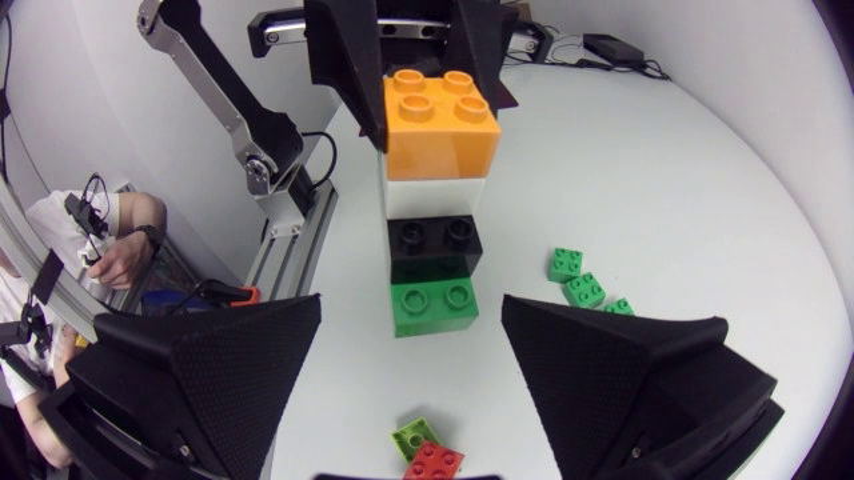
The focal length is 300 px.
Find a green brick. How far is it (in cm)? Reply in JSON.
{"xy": [434, 306], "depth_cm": 10.5}
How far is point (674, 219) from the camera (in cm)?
29.1
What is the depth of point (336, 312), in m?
0.33
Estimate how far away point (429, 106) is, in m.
0.08
